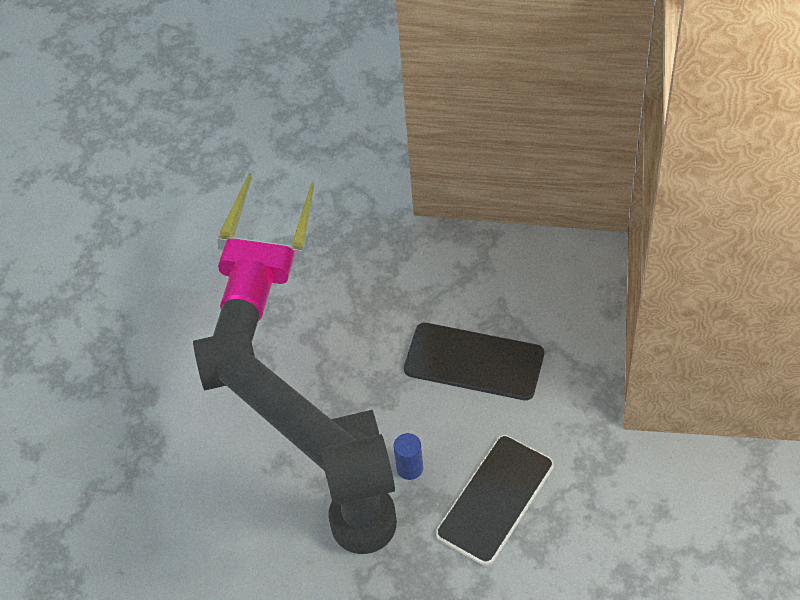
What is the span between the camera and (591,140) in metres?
1.668

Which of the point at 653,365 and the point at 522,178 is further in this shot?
the point at 522,178

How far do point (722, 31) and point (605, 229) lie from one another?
0.694 metres

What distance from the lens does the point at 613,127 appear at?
5.395 feet

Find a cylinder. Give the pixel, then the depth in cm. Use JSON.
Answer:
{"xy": [408, 456], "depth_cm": 158.3}

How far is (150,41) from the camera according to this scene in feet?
6.699

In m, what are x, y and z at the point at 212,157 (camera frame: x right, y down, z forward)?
(-0.249, -0.189, 1.914)

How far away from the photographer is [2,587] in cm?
158.3

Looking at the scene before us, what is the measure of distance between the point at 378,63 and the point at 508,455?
0.639 meters

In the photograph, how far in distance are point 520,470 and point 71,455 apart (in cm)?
51.9

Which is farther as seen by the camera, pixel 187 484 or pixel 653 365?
pixel 187 484

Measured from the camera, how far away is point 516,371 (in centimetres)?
169.0

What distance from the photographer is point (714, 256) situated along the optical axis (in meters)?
1.359

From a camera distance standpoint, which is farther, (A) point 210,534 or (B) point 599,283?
(B) point 599,283

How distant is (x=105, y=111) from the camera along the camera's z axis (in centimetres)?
197.1

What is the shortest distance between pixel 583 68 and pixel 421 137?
229mm

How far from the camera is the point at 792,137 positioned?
3.974 ft

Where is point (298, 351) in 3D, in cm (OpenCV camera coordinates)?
(-12.2, 6.2, 173.4)
